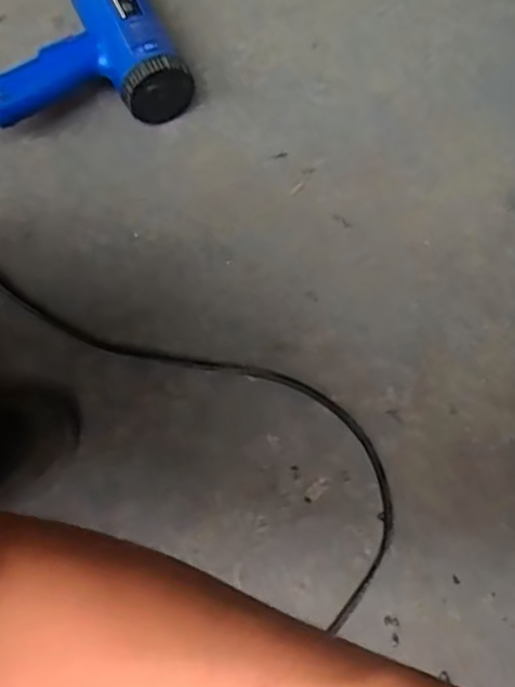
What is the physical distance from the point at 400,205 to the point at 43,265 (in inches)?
13.63

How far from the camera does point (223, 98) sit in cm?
68.8

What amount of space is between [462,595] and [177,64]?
52.6cm

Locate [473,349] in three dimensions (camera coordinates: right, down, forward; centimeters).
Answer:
(19.4, 0.6, 58.7)

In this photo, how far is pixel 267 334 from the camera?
1.960 ft

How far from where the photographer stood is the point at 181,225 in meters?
0.634

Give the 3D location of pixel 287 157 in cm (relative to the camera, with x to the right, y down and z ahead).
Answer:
(3.0, -18.4, 65.8)

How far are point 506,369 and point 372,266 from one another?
15.3cm

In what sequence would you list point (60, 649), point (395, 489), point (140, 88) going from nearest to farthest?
point (60, 649), point (395, 489), point (140, 88)

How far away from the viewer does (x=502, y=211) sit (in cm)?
63.5

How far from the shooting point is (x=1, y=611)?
0.234 metres

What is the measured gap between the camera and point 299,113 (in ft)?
2.198

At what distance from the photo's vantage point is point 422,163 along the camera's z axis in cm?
65.0

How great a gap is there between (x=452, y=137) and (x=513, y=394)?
0.266m

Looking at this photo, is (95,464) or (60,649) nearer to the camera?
(60,649)

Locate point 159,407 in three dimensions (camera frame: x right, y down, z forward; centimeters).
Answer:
(-8.5, 5.6, 57.5)

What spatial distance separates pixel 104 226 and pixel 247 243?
0.142 meters

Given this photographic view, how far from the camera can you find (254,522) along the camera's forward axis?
21.48 inches

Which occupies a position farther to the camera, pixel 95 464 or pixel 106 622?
pixel 95 464

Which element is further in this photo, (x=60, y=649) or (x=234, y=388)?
(x=234, y=388)

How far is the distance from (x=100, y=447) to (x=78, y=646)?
33.9 cm

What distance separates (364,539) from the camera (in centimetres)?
53.6

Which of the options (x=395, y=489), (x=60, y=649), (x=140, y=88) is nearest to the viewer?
(x=60, y=649)
